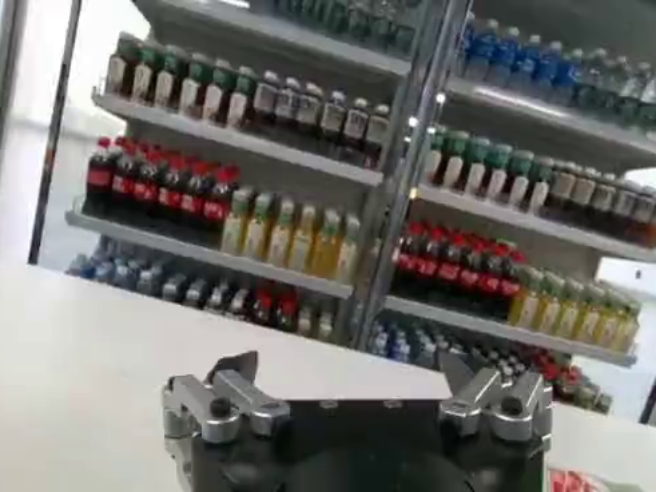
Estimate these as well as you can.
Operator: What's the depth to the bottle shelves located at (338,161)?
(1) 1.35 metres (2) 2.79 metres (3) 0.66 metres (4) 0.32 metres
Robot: (1) 1.35 metres
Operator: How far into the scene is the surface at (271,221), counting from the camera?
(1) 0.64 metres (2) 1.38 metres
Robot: (2) 1.38 metres
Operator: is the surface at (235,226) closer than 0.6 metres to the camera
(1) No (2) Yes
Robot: (1) No
